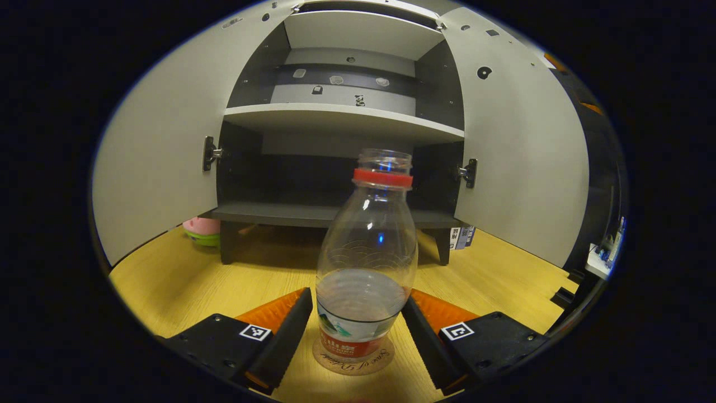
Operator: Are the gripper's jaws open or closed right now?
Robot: The jaws are open, with one on each side of the bottle.
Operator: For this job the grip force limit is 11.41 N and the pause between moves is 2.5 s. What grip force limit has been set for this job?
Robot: The grip force limit is 11.41 N.
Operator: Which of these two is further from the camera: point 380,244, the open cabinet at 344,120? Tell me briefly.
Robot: The open cabinet at 344,120 is further away.
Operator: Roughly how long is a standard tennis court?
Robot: About 23.8 metres
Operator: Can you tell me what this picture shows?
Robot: A clear plastic bottle with a red neck ring stands between two gripper fingers on a wooden surface, in front of a small cabinet with its doors open.
